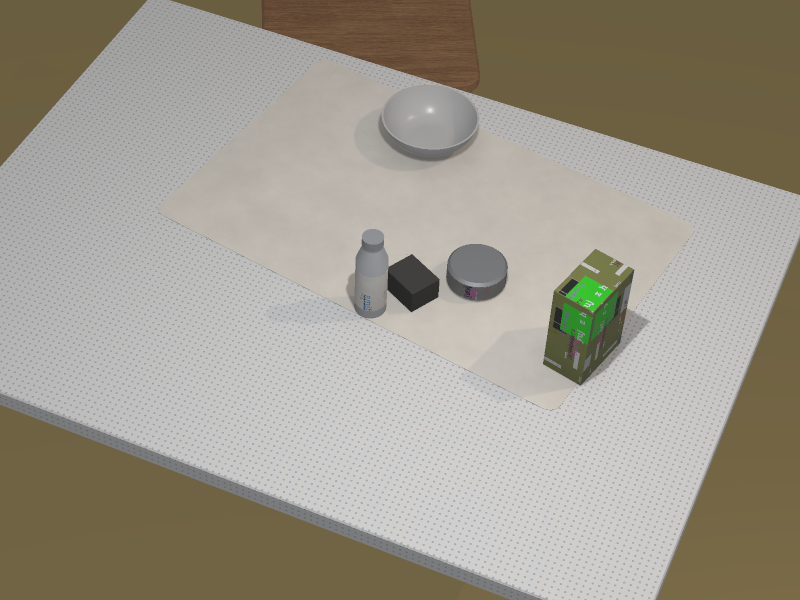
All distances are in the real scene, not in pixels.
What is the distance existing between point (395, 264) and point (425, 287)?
0.059 m

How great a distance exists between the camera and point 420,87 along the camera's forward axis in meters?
2.727

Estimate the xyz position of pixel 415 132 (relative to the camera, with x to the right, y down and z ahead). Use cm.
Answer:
(2.4, -25.6, 271.8)

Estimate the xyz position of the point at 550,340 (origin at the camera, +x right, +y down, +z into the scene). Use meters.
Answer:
(0.201, 0.054, 2.370)

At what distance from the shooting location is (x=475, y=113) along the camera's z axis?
2693 millimetres

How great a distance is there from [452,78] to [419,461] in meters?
1.442

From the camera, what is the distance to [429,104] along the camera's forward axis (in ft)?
8.983

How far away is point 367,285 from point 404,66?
49.97 inches

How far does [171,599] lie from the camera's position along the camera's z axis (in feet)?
10.657

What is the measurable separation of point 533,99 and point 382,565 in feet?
4.566

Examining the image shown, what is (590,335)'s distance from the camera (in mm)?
2317

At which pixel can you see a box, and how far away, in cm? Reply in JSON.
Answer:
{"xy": [412, 283], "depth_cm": 245.3}

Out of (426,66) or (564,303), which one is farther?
(426,66)

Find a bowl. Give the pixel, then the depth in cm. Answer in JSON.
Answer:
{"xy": [430, 120], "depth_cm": 273.6}

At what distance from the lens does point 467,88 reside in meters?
3.574

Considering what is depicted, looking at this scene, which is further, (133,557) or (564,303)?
(133,557)

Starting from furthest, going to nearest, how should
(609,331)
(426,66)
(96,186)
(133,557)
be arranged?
(426,66) > (133,557) > (96,186) > (609,331)

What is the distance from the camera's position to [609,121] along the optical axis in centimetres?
420.4

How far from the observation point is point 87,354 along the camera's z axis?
94.18 inches
